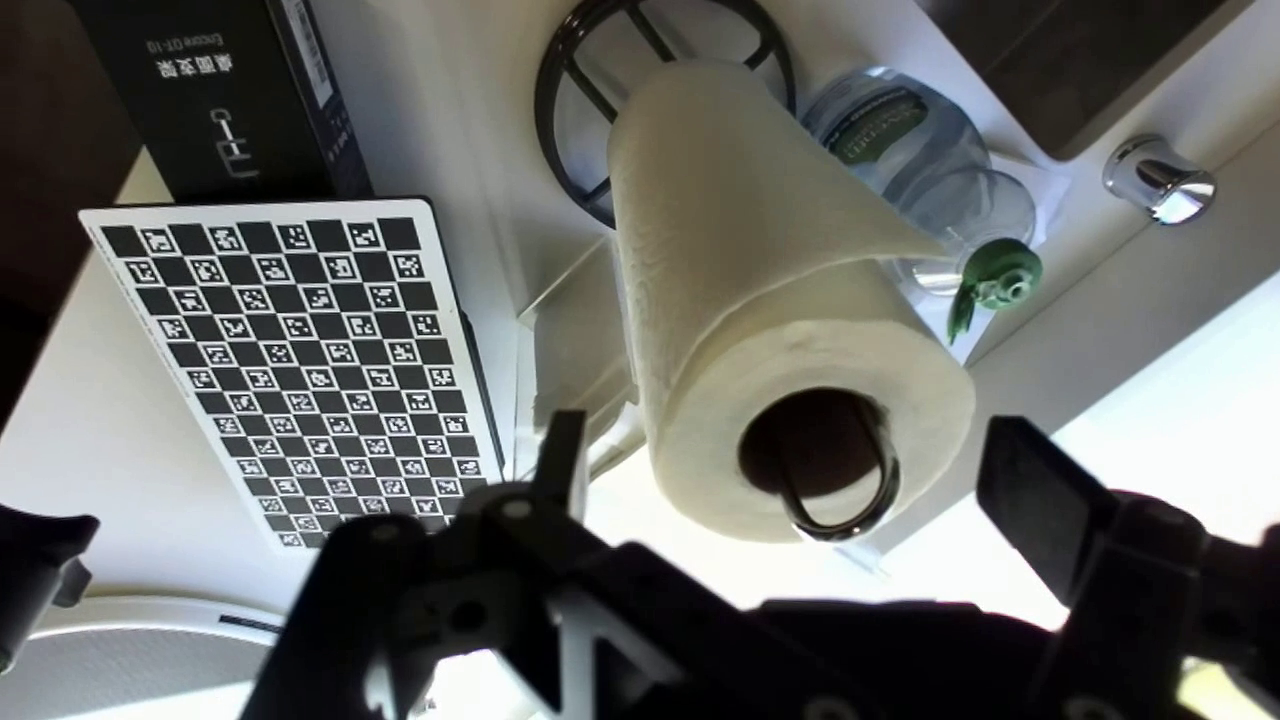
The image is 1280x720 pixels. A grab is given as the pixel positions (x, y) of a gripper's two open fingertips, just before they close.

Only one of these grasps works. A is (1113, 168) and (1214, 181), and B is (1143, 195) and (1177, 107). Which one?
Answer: A

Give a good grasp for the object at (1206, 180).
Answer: [[1124, 220], [1192, 141]]

